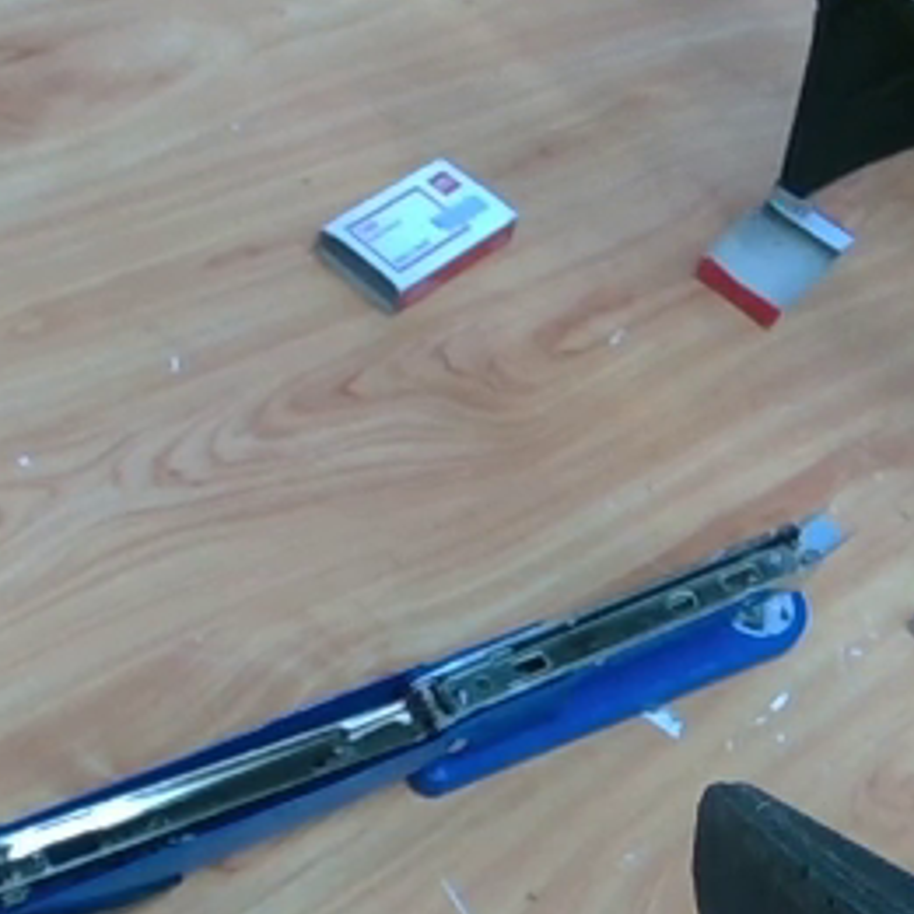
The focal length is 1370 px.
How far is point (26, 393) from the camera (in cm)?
42.7
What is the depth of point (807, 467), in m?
0.484
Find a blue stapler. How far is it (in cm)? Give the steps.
Position in the image: (439, 726)
Opposite edges: (368, 682), (404, 781)
Apparent size = sqrt((404 - 368)^2 + (781 - 682)^2) = 105 px
Physical size: about 2.8 cm
Depth = focal length * physical size / apparent size = 1370 * 2.8 / 105 = 36.5 cm
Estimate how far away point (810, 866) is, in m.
0.119
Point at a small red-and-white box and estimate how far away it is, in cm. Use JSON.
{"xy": [432, 225], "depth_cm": 49.2}
